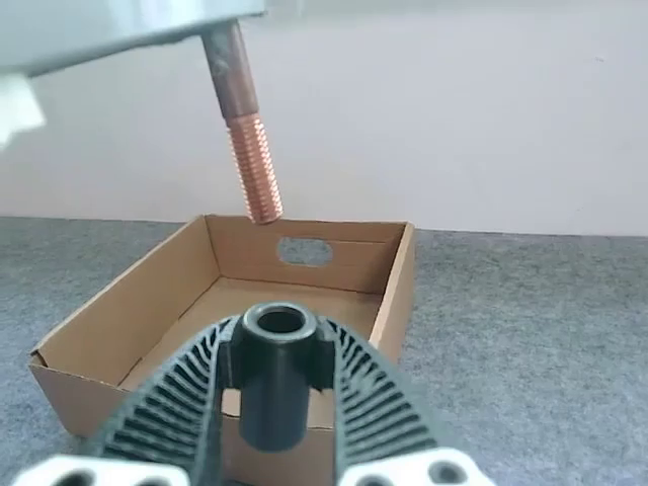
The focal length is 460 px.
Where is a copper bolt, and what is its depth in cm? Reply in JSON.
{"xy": [224, 45], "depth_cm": 9.0}
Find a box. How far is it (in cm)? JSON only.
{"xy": [219, 265], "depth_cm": 41.1}
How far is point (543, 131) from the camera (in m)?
0.39
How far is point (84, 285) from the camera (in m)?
0.46
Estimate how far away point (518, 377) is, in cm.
28.5
